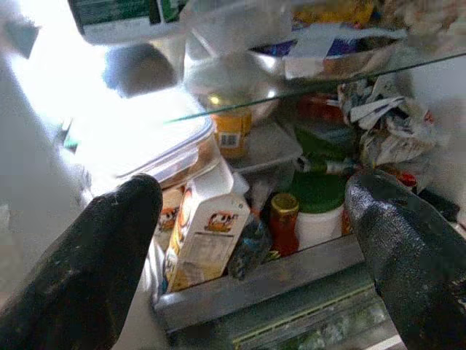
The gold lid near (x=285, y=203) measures 3.6 cm across.
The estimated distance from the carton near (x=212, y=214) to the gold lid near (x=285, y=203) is 11.0 cm.
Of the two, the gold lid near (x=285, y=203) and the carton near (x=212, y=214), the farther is the gold lid.
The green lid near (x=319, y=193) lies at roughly 43.1 cm from the camera.
